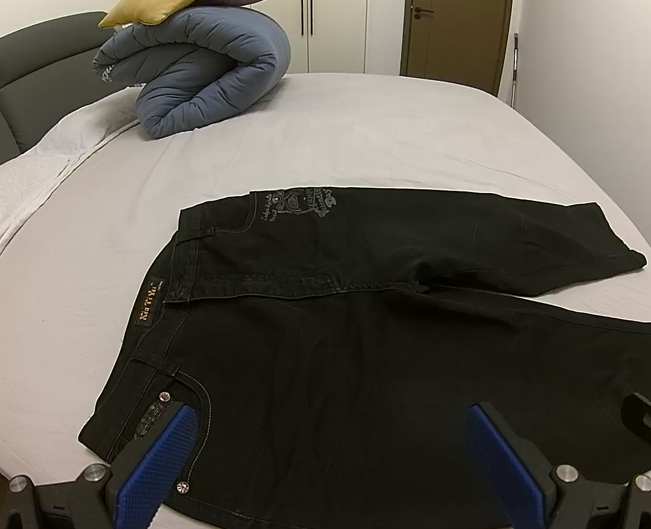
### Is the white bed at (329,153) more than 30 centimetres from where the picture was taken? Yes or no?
yes

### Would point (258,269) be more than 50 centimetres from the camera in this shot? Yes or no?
no

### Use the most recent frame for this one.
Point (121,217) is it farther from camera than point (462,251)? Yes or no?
yes

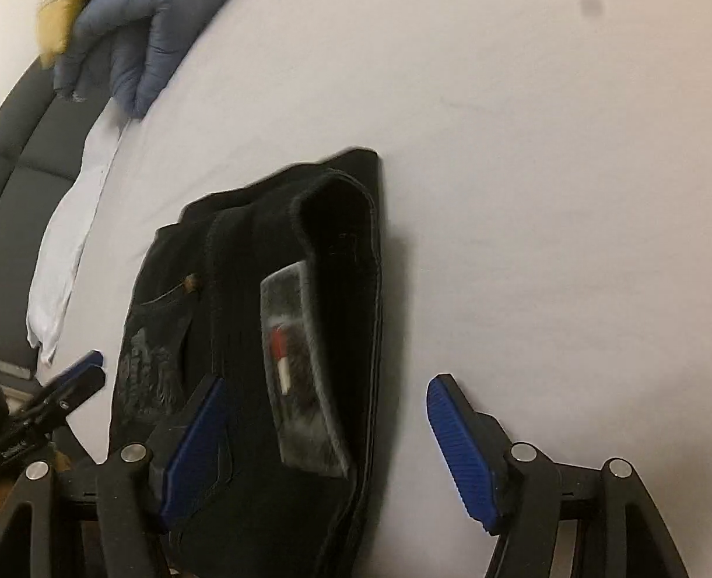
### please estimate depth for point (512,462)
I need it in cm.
Point (512,462) sits about 7.2 centimetres away.

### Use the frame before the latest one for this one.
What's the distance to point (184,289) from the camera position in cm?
Roughly 36.2 centimetres from the viewpoint.

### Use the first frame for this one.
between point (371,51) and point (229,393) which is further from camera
Point (371,51) is farther.

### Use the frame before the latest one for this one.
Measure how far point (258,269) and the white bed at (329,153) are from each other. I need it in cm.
They're about 37.5 centimetres apart.

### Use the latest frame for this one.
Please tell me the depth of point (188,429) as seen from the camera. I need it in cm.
Point (188,429) sits about 8.1 centimetres away.

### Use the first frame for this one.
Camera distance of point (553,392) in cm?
I'd say 25.0 centimetres.

